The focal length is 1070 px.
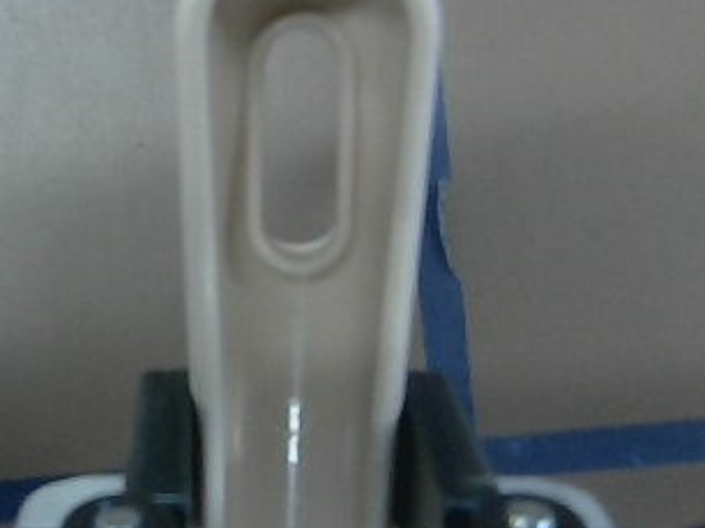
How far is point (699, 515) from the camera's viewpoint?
10.35 inches

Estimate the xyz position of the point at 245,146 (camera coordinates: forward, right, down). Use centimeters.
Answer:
(14.8, -1.5, -1.6)

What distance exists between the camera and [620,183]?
0.254m

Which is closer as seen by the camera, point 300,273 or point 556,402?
point 300,273

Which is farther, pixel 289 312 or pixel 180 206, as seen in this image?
pixel 180 206

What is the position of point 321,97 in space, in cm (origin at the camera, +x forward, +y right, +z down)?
(24.2, -0.7, -3.8)

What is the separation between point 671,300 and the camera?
0.846 feet

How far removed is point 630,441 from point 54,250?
0.141 m

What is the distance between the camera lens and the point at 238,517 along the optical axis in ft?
0.533

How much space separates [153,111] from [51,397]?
72 millimetres

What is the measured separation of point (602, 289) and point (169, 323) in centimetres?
10.1

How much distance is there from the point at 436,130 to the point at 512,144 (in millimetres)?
18

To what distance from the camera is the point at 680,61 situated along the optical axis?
0.253 m

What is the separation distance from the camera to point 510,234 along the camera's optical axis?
0.253 meters

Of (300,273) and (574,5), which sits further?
(574,5)

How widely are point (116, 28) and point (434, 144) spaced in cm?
7.9

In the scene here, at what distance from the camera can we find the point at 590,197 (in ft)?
0.833

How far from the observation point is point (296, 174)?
0.800ft

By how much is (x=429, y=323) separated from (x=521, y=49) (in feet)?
0.219

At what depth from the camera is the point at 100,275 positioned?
0.247 metres

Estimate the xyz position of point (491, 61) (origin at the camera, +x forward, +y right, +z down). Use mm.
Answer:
(249, 32, -47)
